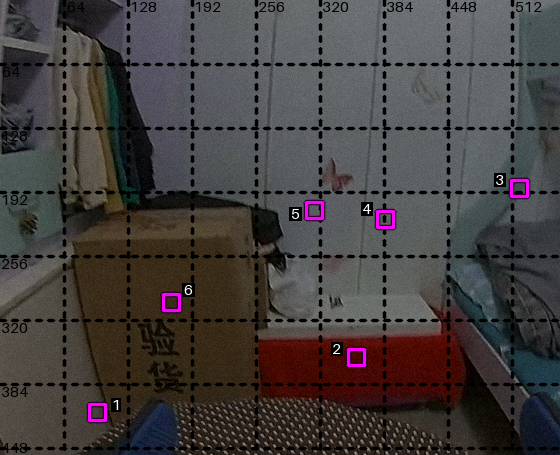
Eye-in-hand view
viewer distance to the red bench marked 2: 1.43 m
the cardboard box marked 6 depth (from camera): 1.03 m
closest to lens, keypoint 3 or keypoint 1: Keypoint 1
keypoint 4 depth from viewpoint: 1.70 m
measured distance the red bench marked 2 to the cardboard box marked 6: 0.73 m
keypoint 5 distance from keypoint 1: 1.11 m
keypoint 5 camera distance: 1.70 m
